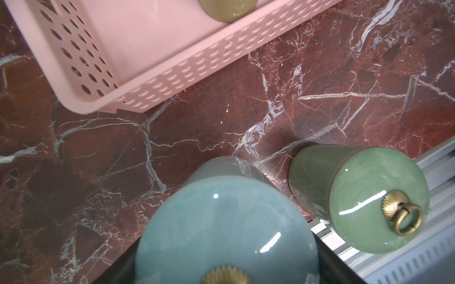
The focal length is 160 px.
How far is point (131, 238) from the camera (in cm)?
20.1
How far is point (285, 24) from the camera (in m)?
0.174
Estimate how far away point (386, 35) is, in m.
0.208
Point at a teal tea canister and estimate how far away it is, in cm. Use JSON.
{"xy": [226, 221], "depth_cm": 6.2}
